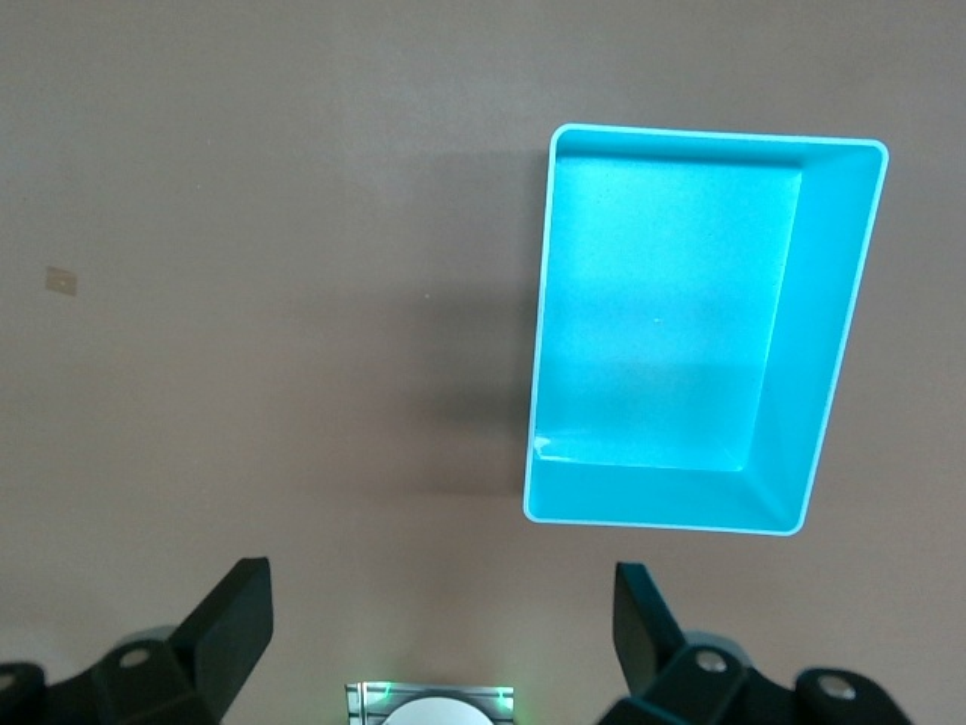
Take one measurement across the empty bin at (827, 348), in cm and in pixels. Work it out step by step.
True span ≈ 25.2 cm
Edge pixels: (538, 319), (845, 341)
Apparent span = √((845 − 538)² + (341 − 319)²) = 308 px
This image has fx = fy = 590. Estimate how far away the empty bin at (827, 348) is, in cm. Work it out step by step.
Distance from the camera = focal length × true span ÷ apparent span = 590 × 25.2 ÷ 308 = 48.3 cm
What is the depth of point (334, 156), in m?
0.516
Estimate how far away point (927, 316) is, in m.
0.539
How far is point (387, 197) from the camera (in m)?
0.525
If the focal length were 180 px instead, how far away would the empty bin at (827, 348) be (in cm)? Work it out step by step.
Distance from the camera = focal length × true span ÷ apparent span = 180 × 25.2 ÷ 308 = 14.7 cm
